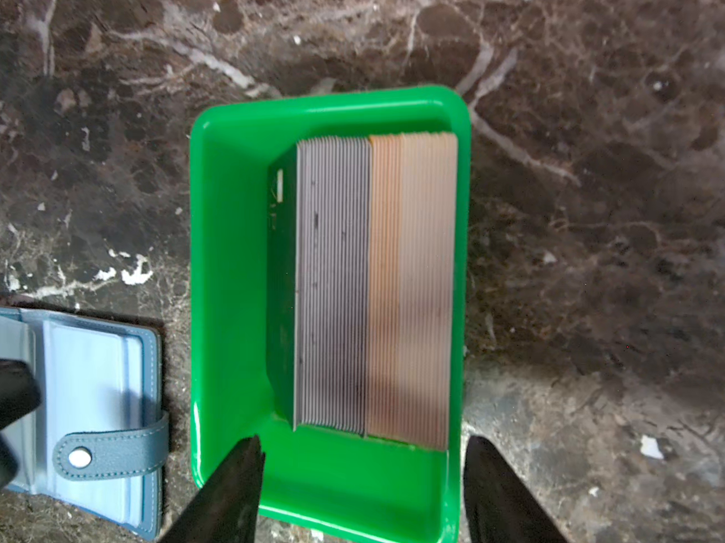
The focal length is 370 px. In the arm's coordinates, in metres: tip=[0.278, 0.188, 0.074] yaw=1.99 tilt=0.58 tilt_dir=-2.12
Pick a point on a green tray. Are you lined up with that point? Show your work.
Green tray: pixel (235, 244)
Where the gripper would land: (377, 425)
Error right in the picture ≈ -0.062 m
Error up in the picture ≈ 0.051 m
Picture right, in the arm's axes = (cos(yaw), sin(yaw)) = (cos(1.99), sin(1.99)) = (-0.407, 0.913)
Picture up, in the arm's axes = (-sin(yaw), cos(yaw)) = (-0.913, -0.407)
Move = error right * picture right + error up * picture up = -0.062 * (-0.407, 0.913) + 0.051 * (-0.913, -0.407) = (-0.021, -0.077) m
New position = tip + move = (0.278, 0.188) + (-0.021, -0.077) = (0.257, 0.111) m
Length of the move = sqrt((-0.021)^2 + (-0.077)^2) = 0.080 m
Lined up (within 0.02 m)? 0.080 >= 0.02, so no
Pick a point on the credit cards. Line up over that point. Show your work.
Credit cards: pixel (373, 279)
Where the gripper would land: (377, 425)
Error right in the picture ≈ 0.000 m
Error up in the picture ≈ 0.041 m
Picture right, in the arm's axes = (cos(yaw), sin(yaw)) = (cos(1.99), sin(1.99)) = (-0.407, 0.913)
Picture up, in the arm's axes = (-sin(yaw), cos(yaw)) = (-0.913, -0.407)
Move = error right * picture right + error up * picture up = 0.000 * (-0.407, 0.913) + 0.041 * (-0.913, -0.407) = (-0.037, -0.017) m
New position = tip + move = (0.278, 0.188) + (-0.037, -0.017) = (0.241, 0.171) m
Length of the move = sqrt((-0.037)^2 + (-0.017)^2) = 0.041 m
Lined up to begin with (within 0.02 m)? 0.041 >= 0.02, so no
